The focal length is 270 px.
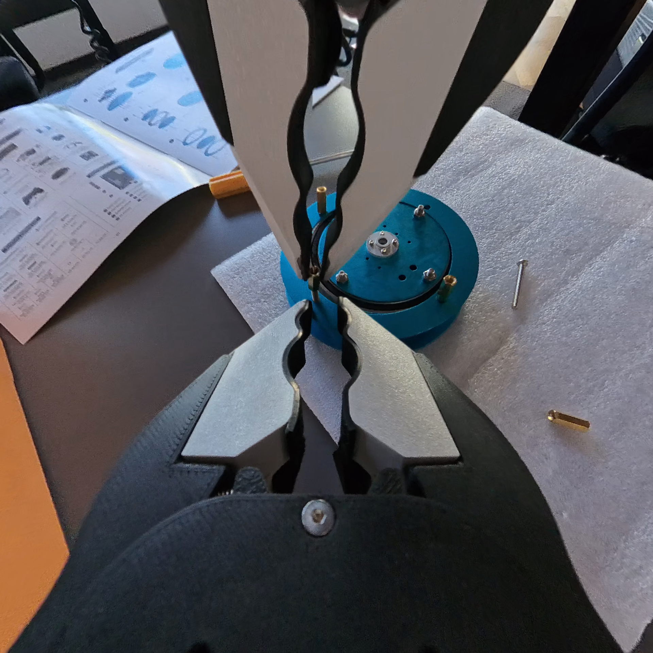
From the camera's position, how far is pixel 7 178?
10.33 inches

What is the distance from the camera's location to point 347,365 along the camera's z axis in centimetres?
10.9

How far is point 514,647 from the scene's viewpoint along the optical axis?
0.121 ft

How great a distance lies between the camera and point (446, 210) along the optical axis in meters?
0.18

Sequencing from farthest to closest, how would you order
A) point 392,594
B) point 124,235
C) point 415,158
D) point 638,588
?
point 124,235
point 638,588
point 415,158
point 392,594

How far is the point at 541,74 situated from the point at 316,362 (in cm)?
64.4

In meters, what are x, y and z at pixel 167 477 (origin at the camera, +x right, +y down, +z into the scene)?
(-0.035, 0.033, 0.060)

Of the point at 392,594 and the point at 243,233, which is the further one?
the point at 243,233

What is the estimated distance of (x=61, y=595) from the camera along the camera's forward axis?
0.147ft

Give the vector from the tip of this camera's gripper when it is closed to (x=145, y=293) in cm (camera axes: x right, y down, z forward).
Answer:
(-13.7, -1.1, 5.5)

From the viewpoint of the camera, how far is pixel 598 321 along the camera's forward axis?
16.1 centimetres

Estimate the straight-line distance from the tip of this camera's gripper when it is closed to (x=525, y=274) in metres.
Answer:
0.14

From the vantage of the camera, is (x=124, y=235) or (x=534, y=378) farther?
(x=124, y=235)

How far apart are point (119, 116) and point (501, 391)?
0.47m

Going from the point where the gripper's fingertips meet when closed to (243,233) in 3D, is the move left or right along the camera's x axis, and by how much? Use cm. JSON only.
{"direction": "left", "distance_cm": 6.9}

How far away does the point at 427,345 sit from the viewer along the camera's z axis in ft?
0.54

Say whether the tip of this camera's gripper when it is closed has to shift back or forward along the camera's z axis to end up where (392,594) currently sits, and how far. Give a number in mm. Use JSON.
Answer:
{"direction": "back", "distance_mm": 111}

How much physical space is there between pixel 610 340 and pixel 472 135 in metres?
0.21

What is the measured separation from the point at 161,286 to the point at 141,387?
0.08 m

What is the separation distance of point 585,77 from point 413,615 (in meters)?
0.71

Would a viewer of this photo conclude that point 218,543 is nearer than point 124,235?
Yes

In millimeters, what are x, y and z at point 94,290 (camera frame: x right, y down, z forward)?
(-182, -28, 214)

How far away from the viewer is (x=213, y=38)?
7.0cm

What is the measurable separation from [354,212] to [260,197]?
3.5 centimetres

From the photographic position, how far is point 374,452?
6.8 cm

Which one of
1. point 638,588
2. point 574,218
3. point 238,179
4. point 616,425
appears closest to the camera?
point 638,588

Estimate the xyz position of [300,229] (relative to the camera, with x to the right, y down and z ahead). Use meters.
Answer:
(-0.011, -0.040, 0.112)
